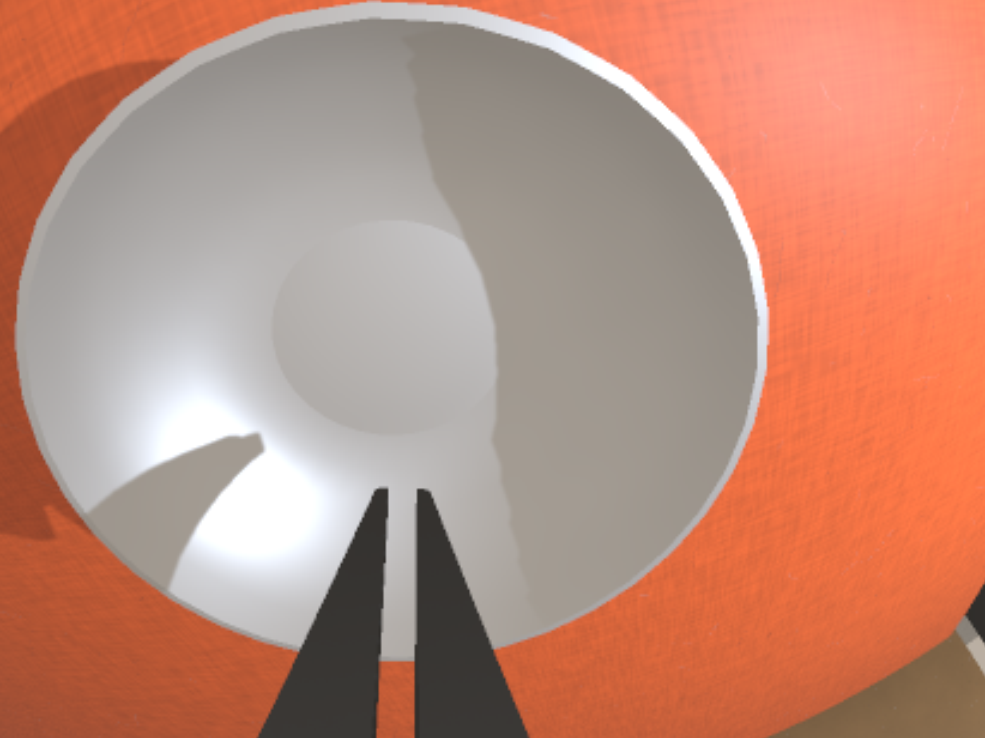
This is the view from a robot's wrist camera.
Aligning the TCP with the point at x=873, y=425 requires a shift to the right.
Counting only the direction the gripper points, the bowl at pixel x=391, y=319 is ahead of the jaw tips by 48 millimetres.
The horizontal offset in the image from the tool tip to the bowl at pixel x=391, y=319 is 4 millimetres left.
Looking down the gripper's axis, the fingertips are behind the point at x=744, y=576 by 66 millimetres.
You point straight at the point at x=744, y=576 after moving 180 millimetres right and 127 millimetres down.
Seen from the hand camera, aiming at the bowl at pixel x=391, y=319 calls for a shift up.
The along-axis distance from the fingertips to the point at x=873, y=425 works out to 63 millimetres.
